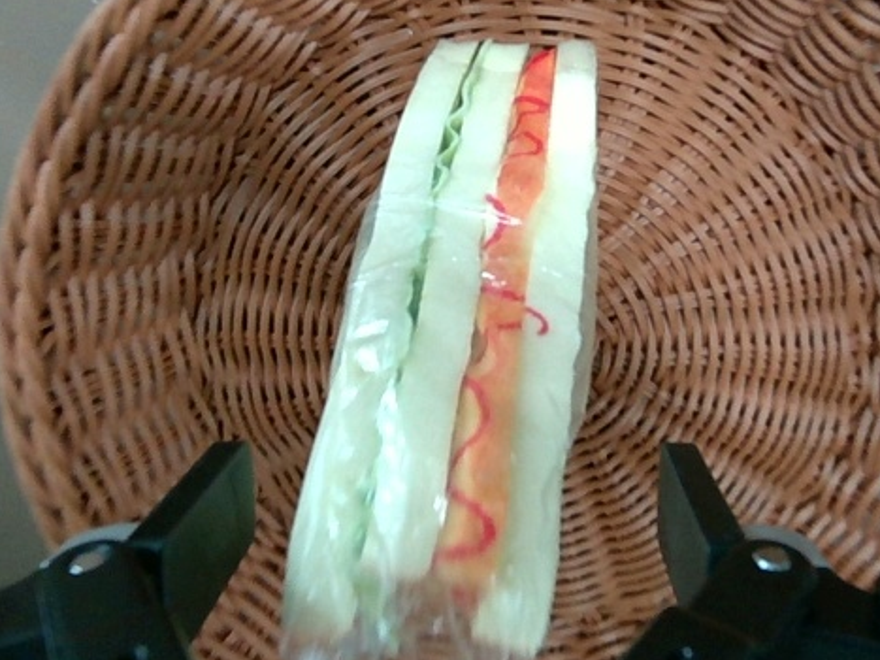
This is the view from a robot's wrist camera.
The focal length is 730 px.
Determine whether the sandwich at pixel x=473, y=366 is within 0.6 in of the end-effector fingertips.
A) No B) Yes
A
